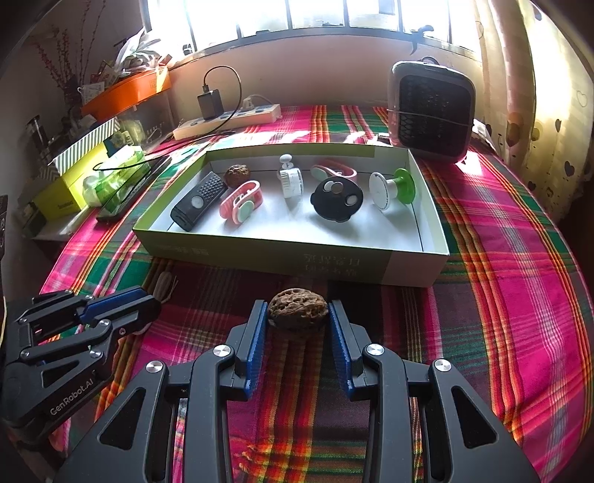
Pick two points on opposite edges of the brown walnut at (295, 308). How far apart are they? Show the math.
Physical size ≈ 3.0 cm
Edges: (268, 311), (327, 305)
Size in the image = sqrt((327 - 268)^2 + (311 - 305)^2) = 59 px
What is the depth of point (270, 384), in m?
0.113
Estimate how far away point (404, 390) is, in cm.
5.5
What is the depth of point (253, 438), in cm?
9.1
